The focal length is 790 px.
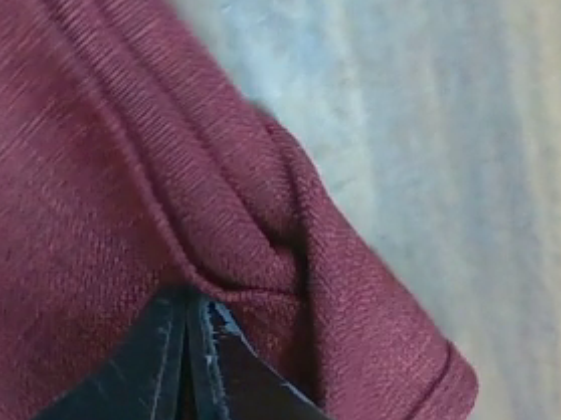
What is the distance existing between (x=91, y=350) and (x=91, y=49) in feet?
0.175

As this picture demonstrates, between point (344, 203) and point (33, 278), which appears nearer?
point (33, 278)

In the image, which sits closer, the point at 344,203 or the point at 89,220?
the point at 89,220

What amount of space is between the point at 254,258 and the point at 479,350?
63 mm

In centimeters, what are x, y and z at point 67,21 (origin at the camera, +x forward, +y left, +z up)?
(12.6, 3.5, 3.1)

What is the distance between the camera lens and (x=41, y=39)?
125mm

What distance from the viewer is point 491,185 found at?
0.542 feet

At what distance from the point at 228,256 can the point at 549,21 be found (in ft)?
0.251

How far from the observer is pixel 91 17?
127mm

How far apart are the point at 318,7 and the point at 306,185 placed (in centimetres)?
3.3

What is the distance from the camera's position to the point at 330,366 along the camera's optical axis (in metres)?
0.147

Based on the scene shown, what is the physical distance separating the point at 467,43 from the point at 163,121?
2.39 inches

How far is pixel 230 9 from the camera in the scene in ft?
0.465

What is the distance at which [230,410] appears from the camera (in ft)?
0.286

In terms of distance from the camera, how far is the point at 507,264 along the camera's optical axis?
0.172 m

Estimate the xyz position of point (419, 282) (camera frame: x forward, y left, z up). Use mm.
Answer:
(169, -28, -15)

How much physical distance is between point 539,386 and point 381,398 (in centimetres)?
4.9

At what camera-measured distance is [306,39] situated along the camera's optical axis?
14.7cm

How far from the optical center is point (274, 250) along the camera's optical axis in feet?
0.482

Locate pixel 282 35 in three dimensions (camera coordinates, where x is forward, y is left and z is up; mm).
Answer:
(146, 0, 32)

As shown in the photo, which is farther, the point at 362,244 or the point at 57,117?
the point at 362,244
